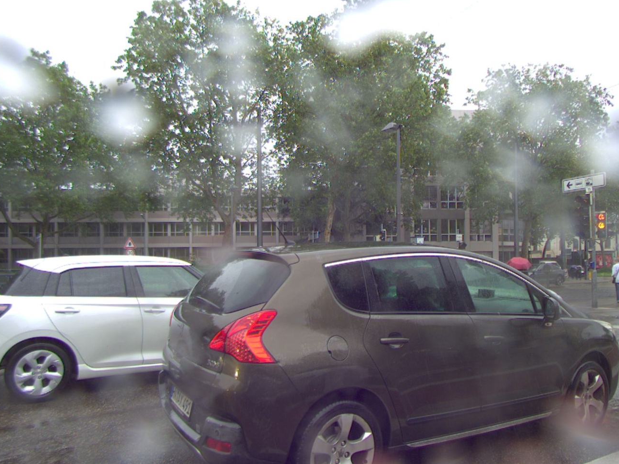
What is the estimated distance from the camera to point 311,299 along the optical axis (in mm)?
2851

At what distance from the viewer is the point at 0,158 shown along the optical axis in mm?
45775

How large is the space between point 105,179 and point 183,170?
18.0 m

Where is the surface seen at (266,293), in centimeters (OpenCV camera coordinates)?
(-25, 35, 276)

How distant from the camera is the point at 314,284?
114 inches

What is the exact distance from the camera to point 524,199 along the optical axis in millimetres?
52763

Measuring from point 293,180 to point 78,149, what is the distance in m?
21.0

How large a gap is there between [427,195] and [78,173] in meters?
39.9

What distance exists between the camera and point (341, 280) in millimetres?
2635

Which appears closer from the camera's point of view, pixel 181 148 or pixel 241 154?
pixel 181 148

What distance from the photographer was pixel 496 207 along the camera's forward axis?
54810 mm

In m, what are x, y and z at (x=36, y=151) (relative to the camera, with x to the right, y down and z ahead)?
(-25.88, -7.33, 45.50)

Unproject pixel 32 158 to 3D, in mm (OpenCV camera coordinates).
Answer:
(-25596, -6550, 44314)

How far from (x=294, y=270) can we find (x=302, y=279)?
0.10 m

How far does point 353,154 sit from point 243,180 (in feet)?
40.8

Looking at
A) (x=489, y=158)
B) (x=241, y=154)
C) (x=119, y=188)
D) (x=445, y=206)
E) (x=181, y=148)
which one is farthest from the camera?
(x=445, y=206)

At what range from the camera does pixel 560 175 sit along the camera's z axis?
16812mm

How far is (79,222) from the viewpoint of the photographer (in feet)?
168

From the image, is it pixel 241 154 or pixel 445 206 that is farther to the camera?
pixel 445 206

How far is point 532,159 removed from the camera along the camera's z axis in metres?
45.7

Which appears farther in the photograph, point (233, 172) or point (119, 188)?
point (119, 188)

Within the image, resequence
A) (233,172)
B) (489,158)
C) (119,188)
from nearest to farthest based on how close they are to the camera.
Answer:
1. (233,172)
2. (489,158)
3. (119,188)

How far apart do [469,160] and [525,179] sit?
6001 millimetres
